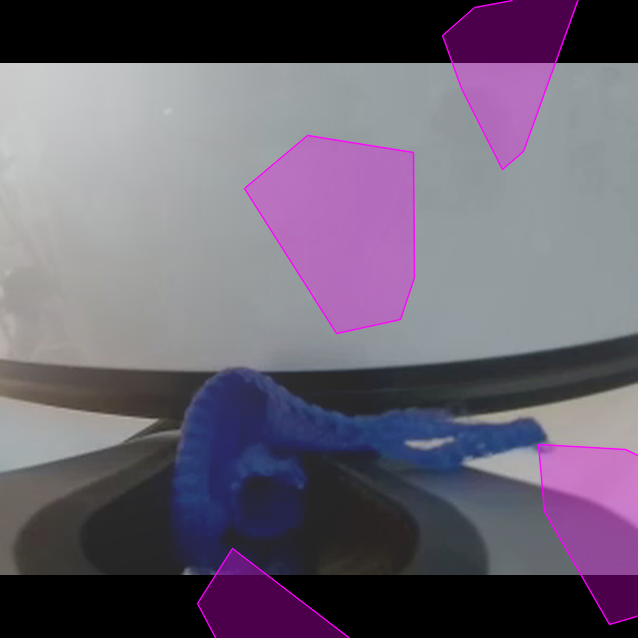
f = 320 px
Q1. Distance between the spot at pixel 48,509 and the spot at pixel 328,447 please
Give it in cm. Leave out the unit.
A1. 6.9

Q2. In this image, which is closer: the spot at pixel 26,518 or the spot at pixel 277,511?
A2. spot at pixel 26,518

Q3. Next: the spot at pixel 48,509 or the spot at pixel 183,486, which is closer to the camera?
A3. spot at pixel 48,509

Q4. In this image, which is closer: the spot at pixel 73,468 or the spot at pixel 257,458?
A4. spot at pixel 73,468

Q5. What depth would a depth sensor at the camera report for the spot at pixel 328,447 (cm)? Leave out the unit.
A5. 8.9

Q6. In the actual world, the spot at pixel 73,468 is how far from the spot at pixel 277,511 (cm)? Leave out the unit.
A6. 6.1

